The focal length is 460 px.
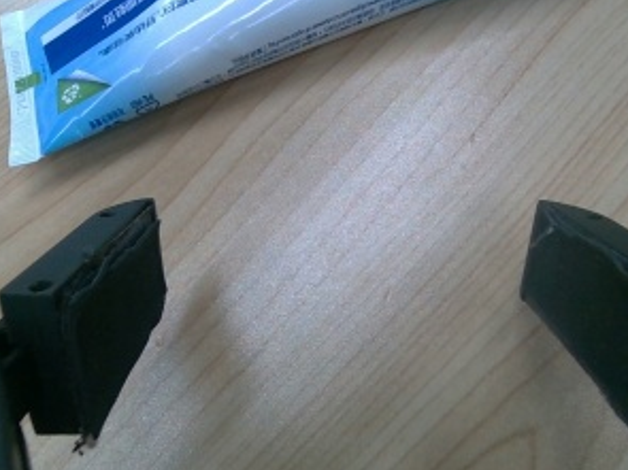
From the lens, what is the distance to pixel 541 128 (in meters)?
0.13

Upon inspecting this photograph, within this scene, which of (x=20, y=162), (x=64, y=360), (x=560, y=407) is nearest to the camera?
(x=64, y=360)

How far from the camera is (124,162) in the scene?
0.13 m

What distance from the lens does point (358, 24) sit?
13.2 centimetres

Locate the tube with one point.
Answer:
[216,41]

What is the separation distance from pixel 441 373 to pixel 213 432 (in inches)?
2.13

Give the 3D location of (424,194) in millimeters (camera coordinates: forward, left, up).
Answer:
(122, -29, 11)

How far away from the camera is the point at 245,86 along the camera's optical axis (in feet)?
0.45

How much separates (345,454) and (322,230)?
5.3 centimetres

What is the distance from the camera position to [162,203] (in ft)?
0.42

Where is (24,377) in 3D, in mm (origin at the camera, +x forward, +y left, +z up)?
(68, 43, -21)

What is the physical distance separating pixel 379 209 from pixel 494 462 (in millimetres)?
64

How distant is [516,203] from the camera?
0.12 meters

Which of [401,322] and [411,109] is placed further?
[411,109]

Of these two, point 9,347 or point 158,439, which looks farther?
point 158,439

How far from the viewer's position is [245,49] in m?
0.12

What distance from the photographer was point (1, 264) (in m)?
0.12
